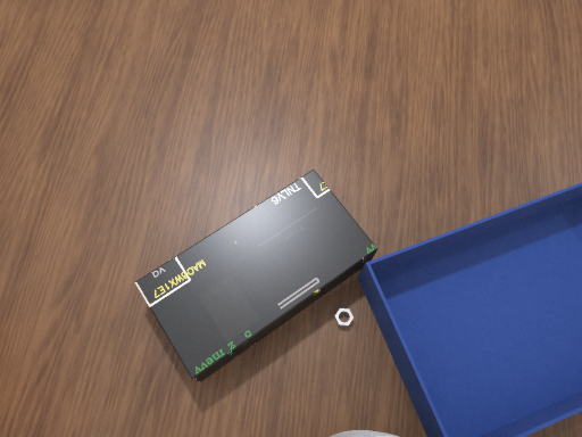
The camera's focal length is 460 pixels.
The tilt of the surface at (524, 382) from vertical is 90 deg.
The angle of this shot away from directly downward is 21 deg.
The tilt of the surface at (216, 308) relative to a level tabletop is 0 deg.
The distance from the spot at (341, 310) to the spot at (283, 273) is 4 cm.
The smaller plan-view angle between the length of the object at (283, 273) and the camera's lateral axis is 35 deg.
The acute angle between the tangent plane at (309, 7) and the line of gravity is 90 deg.
